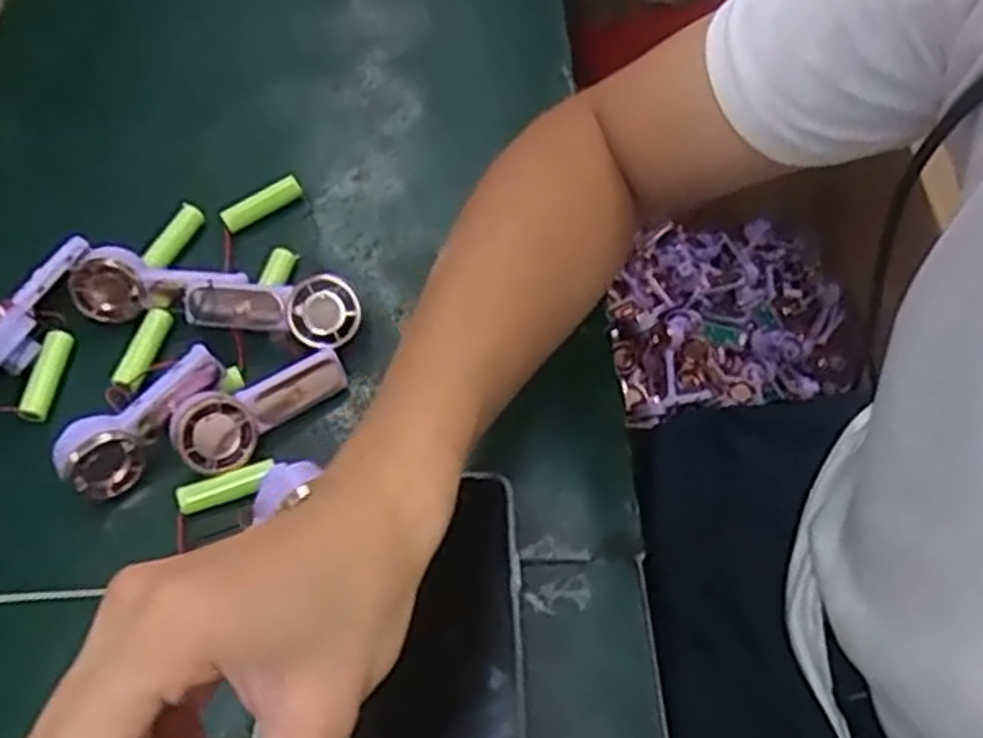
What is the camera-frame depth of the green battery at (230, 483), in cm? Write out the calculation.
Opposite edges: (175, 497), (274, 465)
True span across the line of sight ≈ 5.3 cm
Span in pixels = √((274 − 175)² + (497 − 465)²) = 104 px
Focal length ≈ 920 px
Depth = focal length × true span / span in pixels = 920 × 5.3 / 104 = 46.9 cm
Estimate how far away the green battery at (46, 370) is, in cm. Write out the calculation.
Opposite edges: (61, 330), (29, 421)
True span across the line of sight ≈ 5.3 cm
Span in pixels = √((61 − 29)² + (421 − 330)²) = 96 px
Depth = focal length × true span / span in pixels = 920 × 5.3 / 96 = 50.8 cm
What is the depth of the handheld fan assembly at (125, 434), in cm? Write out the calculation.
Opposite edges: (56, 473), (223, 367)
True span across the line of sight ≈ 10.1 cm
Span in pixels = √((223 − 56)² + (473 − 367)²) = 198 px
Depth = focal length × true span / span in pixels = 920 × 10.1 / 198 = 46.9 cm
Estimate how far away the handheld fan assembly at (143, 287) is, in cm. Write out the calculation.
Opposite edges: (89, 249), (245, 283)
True span across the line of sight ≈ 9.0 cm
Span in pixels = √((245 − 89)² + (283 − 249)²) = 160 px
Depth = focal length × true span / span in pixels = 920 × 9.0 / 160 = 51.8 cm
